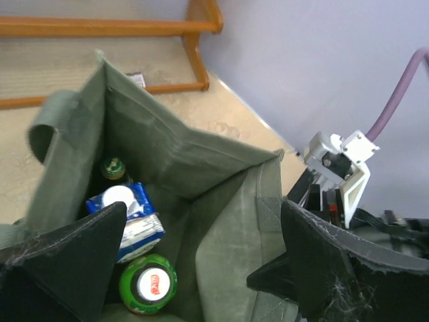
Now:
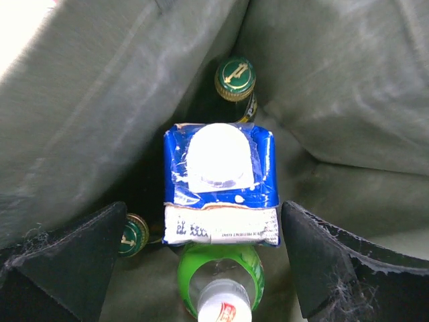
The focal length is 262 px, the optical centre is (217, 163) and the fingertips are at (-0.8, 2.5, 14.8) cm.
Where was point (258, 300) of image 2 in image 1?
[175, 279]
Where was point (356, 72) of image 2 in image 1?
[164, 144]
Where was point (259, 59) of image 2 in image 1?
[122, 153]
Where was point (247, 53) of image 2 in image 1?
[114, 152]
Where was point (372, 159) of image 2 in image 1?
[204, 182]
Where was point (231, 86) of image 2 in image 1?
[112, 171]
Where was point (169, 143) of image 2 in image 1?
[90, 205]
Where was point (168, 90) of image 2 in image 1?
[82, 181]
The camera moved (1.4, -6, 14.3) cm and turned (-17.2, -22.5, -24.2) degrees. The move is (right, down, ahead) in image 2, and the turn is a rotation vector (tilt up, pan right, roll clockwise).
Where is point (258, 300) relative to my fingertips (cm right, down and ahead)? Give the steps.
Same point in image 1: (175, 279)
Lens distortion: small
Corrected for the turn = (175, 279) rotated by (17.2, 22.5, 24.2) degrees = (251, 190)
Shift in y = 190 - 300 = -110 px
Pixels from centre = 190 - 163 = 27 px
Depth = (focal length · move down - pixels from centre · move ahead) / shift = (262 · (-6) - 27 · 14.3) / (-110) = (-1572 - 386.1) / (-110) = -1958.1 / (-110) = 17.8 cm
Right of the camera = (x - centre x) · depth / focal length = (258 - 217) · 17.8 / 262 = 2.8 cm
Down from the camera = (y - centre y) · depth / focal length = (300 - 163) · 17.8 / 262 = 9.3 cm
Offset = (right, down, depth) - fingertips = (2.8, 9.3, 17.8) - (-0.8, 2.5, 14.8) = (3.6, 6.8, 3.0) cm
Would the fingertips close on that exact spot? no
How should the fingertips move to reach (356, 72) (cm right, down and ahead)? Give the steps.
Same point in image 1: (164, 144)
Lens distortion: small
Corrected for the turn = (164, 144) rotated by (17.2, 22.5, 24.2) degrees = (297, 62)
Shift in x = 297 - 356 = -59 px
Pixels from centre = 297 - 217 = 80 px
Depth = (focal length · move right - pixels from centre · move ahead) / shift = (262 · 1.4 - 80 · 14.3) / (-59) = (366.8 - 1144) / (-59) = -777.2 / (-59) = 13.2 cm
Right of the camera = (x - centre x) · depth / focal length = (356 - 217) · 13.2 / 262 = 7.0 cm
Down from the camera = (y - centre y) · depth / focal length = (72 - 163) · 13.2 / 262 = -4.6 cm
Offset = (right, down, depth) - fingertips = (7.0, -4.6, 13.2) - (-0.8, 2.5, 14.8) = (7.8, -7.1, -1.6) cm
Would the fingertips close on that exact spot? no
